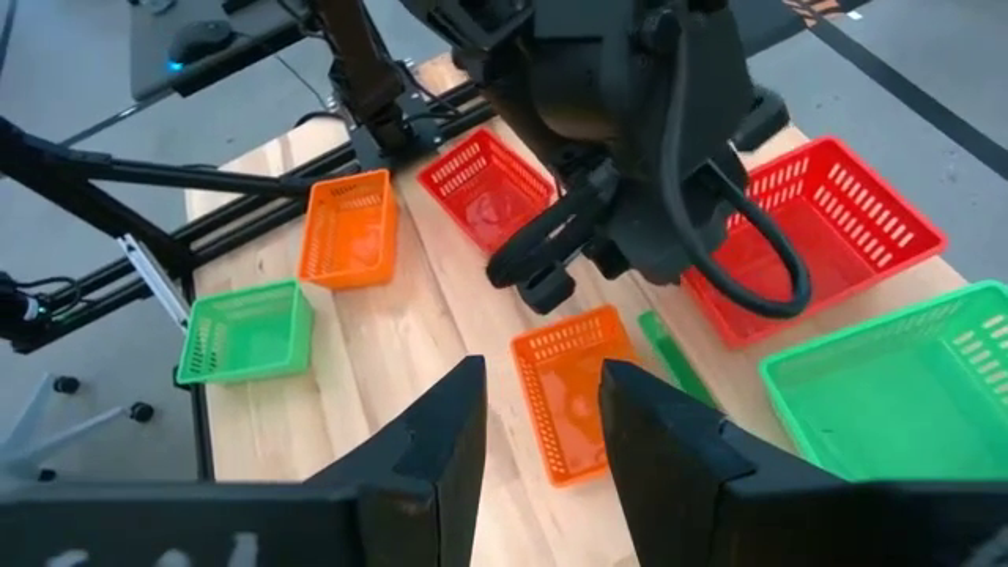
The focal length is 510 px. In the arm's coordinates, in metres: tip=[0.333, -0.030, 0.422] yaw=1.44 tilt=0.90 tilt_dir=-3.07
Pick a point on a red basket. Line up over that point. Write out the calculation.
Red basket: pixel (856, 229)
Going straight down, the gripper lands at: (629, 528)
Error right in the image: about 0.207 m
Error up in the image: about 0.199 m
Image right, in the arm's axes = (cos(yaw), sin(yaw)) = (cos(1.44), sin(1.44)) = (0.130, 0.991)
Image up, in the arm's axes = (-sin(yaw), cos(yaw)) = (-0.991, 0.130)
Move = error right * image right + error up * image up = 0.207 * (0.130, 0.991) + 0.199 * (-0.991, 0.130) = (-0.170, 0.231) m
Target = tip + move = (0.333, -0.030) + (-0.170, 0.231) = (0.163, 0.201) m
Length of the move = sqrt((-0.170)^2 + 0.231^2) = 0.287 m
Lined up already (within 0.02 m)? 0.287 >= 0.02, so no
